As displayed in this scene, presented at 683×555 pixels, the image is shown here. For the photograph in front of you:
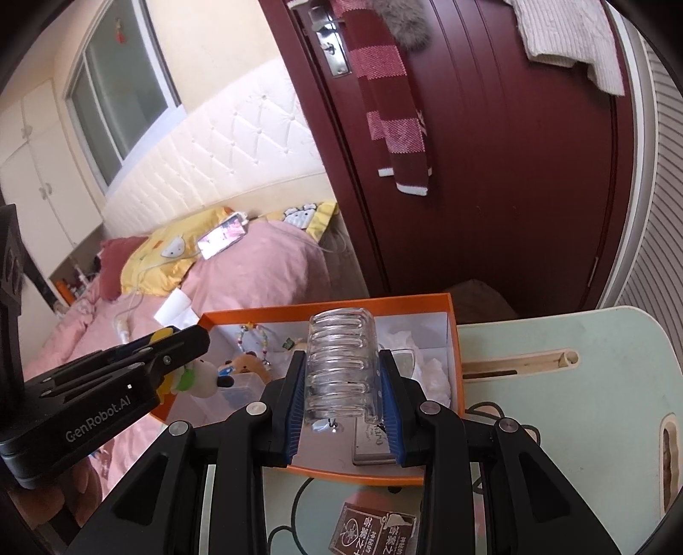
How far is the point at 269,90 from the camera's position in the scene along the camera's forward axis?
0.494 meters

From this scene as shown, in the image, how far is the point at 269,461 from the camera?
6.3 centimetres

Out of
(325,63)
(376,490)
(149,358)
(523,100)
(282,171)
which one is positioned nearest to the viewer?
(149,358)

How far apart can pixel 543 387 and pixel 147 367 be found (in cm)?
26.2

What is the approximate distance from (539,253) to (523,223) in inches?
4.22

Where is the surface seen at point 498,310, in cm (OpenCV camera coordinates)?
(37.4, 4.6, 54.7)

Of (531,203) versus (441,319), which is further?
(531,203)

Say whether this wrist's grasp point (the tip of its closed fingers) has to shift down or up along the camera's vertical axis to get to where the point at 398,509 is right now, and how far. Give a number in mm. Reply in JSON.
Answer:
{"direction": "down", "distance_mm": 112}

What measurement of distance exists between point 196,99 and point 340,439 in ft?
2.976

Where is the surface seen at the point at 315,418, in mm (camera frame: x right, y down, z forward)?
(-10, 47, 89)

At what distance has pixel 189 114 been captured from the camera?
59.6cm

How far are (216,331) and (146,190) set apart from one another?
114.2 cm

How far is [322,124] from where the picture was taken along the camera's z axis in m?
0.524

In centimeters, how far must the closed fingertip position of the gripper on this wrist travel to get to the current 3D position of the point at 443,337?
11.1

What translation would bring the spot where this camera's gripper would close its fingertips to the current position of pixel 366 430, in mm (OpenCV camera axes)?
(17, 61, 35)

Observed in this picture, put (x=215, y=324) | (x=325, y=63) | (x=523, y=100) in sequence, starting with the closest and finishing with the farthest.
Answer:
(x=215, y=324) → (x=523, y=100) → (x=325, y=63)

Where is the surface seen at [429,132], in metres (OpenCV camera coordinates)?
(0.191, -0.342, 0.473)

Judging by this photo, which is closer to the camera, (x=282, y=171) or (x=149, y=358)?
(x=149, y=358)

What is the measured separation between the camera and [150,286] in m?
0.700

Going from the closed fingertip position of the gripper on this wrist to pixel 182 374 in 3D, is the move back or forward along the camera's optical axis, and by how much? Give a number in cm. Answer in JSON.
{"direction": "forward", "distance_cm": 2.5}

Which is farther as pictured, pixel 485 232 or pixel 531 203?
pixel 485 232

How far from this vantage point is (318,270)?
613 millimetres

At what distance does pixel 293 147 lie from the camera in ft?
1.966

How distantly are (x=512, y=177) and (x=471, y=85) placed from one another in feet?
0.739

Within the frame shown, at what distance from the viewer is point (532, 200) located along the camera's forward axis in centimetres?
47.5

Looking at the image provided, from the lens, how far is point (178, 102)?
58.4cm

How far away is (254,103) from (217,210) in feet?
1.289
